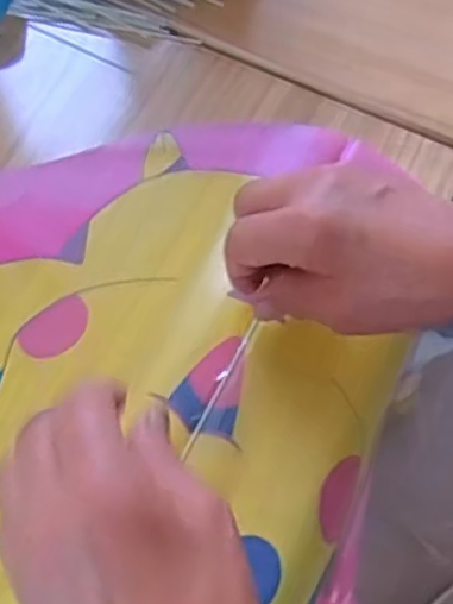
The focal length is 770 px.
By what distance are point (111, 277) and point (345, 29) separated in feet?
0.717

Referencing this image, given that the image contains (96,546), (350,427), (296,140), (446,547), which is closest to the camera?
(96,546)

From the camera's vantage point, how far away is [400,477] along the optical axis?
35.92 inches

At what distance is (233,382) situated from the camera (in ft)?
1.336

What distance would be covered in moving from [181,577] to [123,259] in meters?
0.209

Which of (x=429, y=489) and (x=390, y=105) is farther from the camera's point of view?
(x=429, y=489)

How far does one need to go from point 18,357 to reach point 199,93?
20.6 cm

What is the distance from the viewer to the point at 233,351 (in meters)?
0.413

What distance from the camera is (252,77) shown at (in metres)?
0.485

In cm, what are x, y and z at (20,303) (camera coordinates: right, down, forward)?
(-11.4, 0.1, 42.8)

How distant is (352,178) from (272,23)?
192 mm

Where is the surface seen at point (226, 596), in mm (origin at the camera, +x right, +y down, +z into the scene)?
(0, 101, 271)

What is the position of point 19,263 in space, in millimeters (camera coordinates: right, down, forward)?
(-117, -22, 436)

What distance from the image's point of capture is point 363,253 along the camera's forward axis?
12.84 inches

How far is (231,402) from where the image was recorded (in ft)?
1.328

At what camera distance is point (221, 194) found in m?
0.441

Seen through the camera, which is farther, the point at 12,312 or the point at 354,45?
the point at 354,45

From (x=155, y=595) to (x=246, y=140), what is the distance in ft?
0.902

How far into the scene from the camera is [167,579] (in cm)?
26.6

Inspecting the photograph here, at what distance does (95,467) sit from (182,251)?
18.0 centimetres

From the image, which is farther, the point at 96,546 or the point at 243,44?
the point at 243,44

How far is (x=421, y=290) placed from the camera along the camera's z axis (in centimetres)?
32.5

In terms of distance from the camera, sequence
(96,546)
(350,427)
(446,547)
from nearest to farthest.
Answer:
(96,546)
(350,427)
(446,547)
